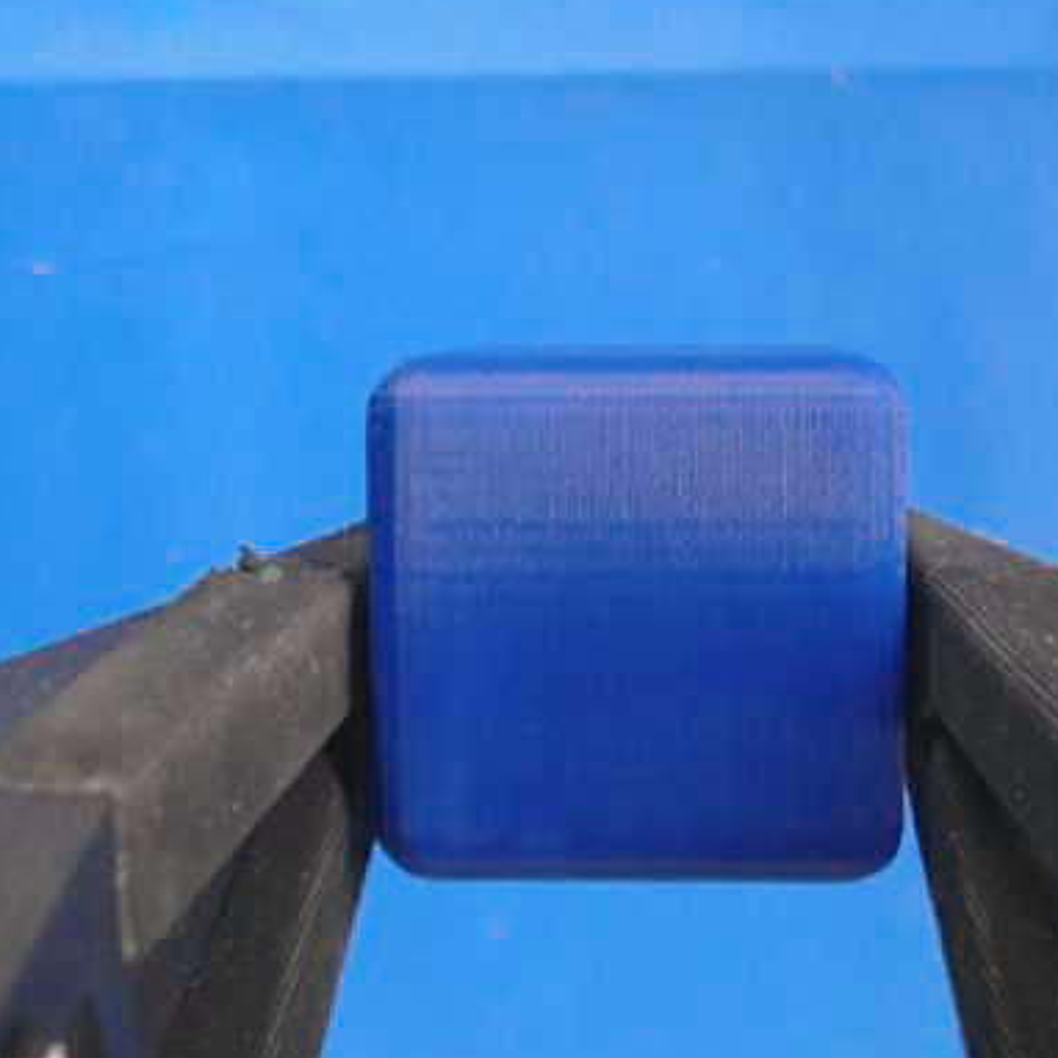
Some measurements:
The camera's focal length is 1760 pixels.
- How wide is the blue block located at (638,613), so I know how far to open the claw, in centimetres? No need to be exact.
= 4
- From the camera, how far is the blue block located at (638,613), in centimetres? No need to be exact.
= 14
